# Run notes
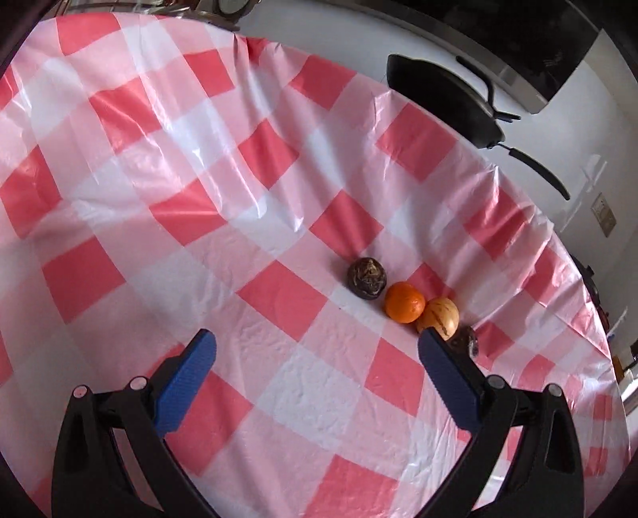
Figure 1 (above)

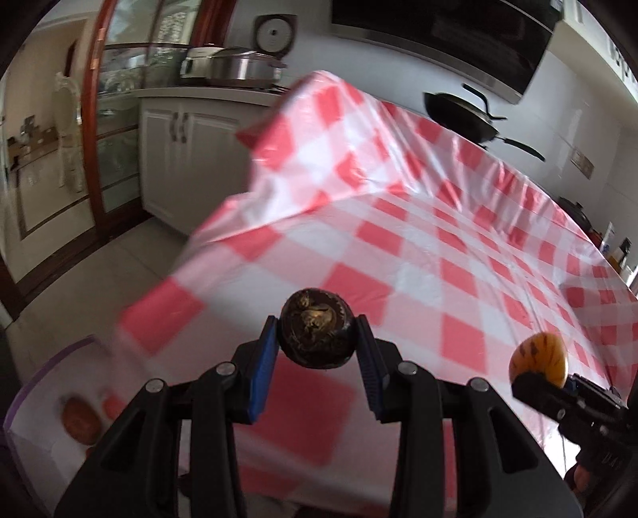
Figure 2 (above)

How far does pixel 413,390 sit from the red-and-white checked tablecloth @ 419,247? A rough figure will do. Approx. 262 millimetres
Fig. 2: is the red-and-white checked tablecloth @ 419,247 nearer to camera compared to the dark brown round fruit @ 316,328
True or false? False
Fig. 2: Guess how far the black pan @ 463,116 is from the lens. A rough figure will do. Approx. 563 millimetres
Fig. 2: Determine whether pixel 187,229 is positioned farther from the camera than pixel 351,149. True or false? True
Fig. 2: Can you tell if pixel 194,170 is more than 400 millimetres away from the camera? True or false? True
